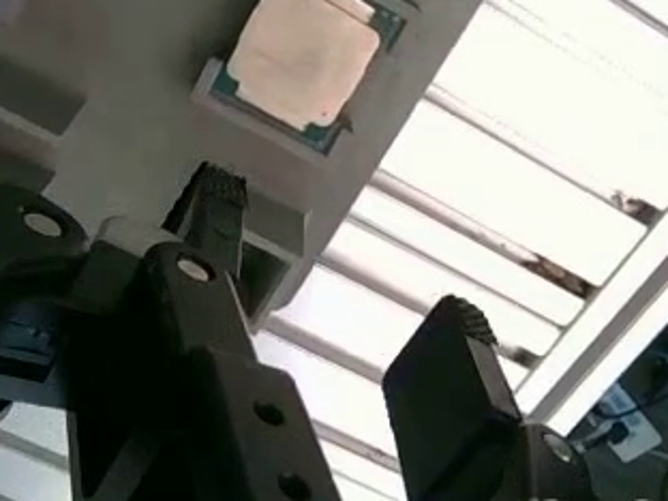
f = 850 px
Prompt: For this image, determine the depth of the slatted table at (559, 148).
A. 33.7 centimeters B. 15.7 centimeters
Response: A.

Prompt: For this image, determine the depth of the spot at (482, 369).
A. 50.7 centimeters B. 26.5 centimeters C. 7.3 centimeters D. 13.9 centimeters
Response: D.

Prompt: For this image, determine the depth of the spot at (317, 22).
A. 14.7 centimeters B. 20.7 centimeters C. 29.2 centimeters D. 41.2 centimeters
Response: C.

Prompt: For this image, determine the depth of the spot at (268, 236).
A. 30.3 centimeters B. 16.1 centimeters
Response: A.

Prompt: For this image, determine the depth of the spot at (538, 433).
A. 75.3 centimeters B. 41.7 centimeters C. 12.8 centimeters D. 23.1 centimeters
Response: C.

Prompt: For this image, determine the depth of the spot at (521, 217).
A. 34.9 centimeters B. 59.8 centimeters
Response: A.

